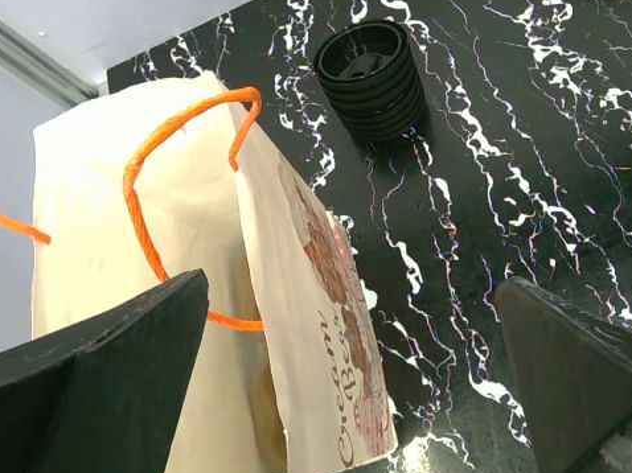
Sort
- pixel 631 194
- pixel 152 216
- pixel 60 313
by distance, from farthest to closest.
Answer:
pixel 631 194 > pixel 152 216 > pixel 60 313

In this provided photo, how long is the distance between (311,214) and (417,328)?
0.550 ft

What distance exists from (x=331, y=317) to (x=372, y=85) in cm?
22.4

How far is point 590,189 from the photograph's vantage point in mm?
442

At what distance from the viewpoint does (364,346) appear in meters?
0.38

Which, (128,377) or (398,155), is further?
(398,155)

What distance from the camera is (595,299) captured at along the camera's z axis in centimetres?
41.5

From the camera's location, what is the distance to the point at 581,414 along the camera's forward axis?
0.09 m

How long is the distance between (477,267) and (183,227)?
0.837 ft

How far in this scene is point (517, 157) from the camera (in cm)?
47.3

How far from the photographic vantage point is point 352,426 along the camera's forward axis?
0.969ft

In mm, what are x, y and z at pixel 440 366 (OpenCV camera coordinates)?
(108, 113, 442)

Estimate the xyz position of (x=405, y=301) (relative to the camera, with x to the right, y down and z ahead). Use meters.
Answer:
(0.082, 0.060, 0.470)

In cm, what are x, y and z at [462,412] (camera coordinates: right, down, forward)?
(12.2, 14.7, 42.6)

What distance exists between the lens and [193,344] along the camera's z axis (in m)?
0.14

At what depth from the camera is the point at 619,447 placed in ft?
0.26

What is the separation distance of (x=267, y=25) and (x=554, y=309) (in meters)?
0.60

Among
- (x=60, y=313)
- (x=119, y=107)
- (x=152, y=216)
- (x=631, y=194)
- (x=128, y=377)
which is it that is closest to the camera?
(x=128, y=377)

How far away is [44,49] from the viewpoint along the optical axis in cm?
64.2

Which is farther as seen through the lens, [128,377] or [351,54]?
[351,54]

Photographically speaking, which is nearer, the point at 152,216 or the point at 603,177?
the point at 152,216

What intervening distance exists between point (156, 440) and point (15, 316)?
17.74 inches

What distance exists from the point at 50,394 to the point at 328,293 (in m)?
0.26
